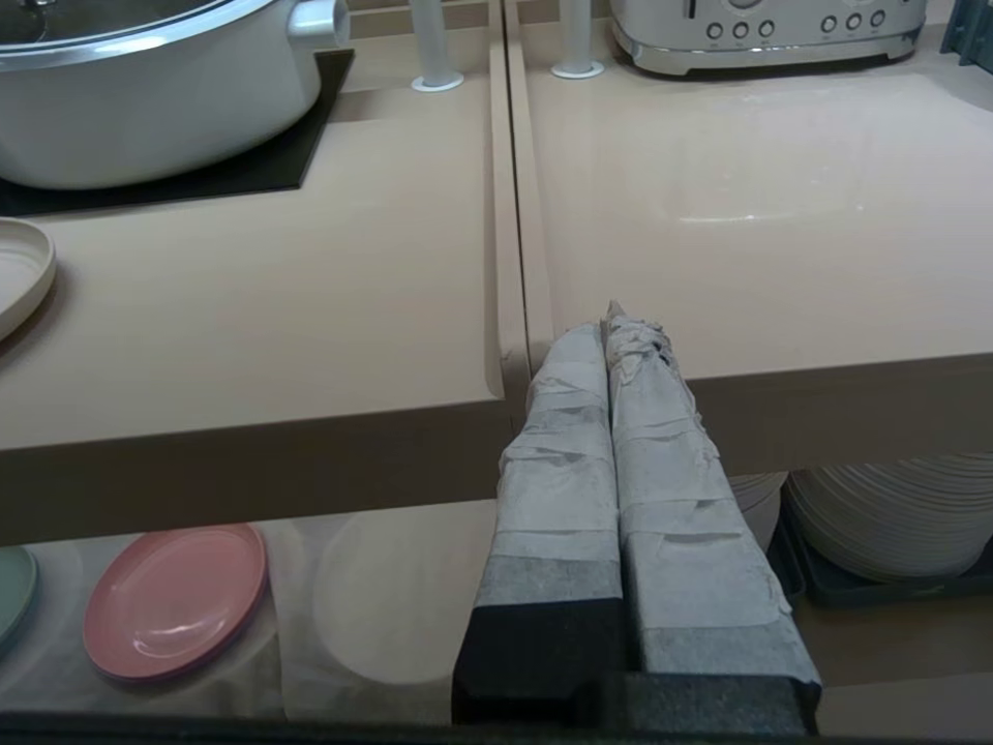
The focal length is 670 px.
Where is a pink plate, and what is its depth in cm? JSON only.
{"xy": [177, 593], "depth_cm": 71.0}
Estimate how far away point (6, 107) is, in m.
0.48
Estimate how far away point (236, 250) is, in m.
0.47
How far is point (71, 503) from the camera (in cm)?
36.3
